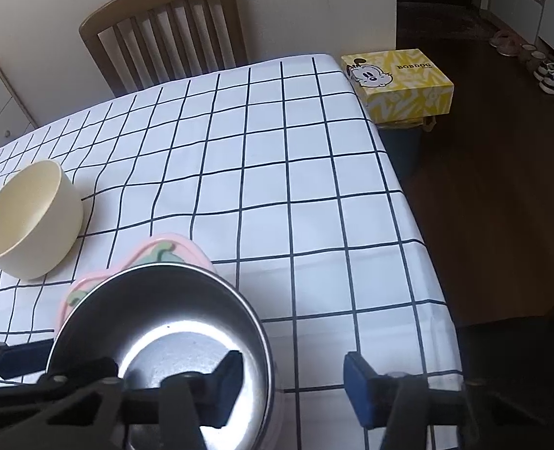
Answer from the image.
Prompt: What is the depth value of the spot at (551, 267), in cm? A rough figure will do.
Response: about 96 centimeters

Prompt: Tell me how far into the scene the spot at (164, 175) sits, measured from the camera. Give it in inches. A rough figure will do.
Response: about 13 inches

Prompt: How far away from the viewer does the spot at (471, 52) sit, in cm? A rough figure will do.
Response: about 181 centimeters

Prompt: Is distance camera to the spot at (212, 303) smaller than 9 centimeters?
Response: no

